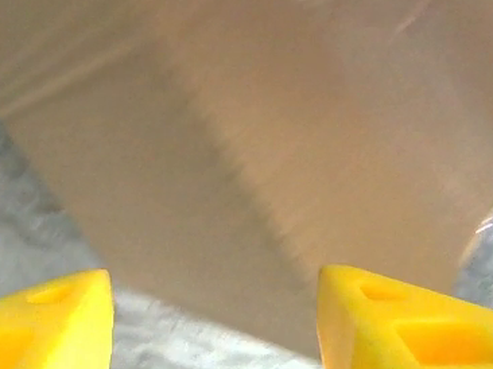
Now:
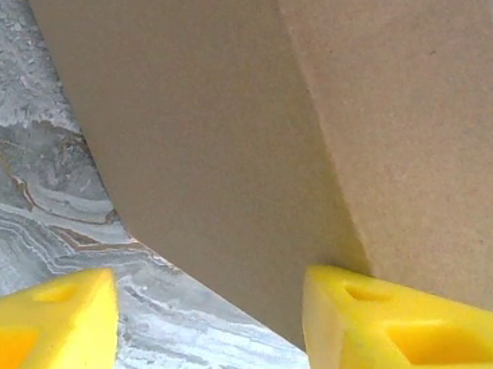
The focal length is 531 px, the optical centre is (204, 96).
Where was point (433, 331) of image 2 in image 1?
on the gripper
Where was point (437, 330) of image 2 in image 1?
on the gripper
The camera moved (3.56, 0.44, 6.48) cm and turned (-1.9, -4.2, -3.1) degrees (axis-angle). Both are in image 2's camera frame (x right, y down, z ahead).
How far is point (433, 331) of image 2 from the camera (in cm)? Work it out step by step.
In image 1: it moves with the camera, so can't triangulate
Estimated depth ≈ 6.9 cm
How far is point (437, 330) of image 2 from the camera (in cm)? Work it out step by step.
In image 1: it moves with the camera, so can't triangulate
Estimated depth ≈ 6.9 cm
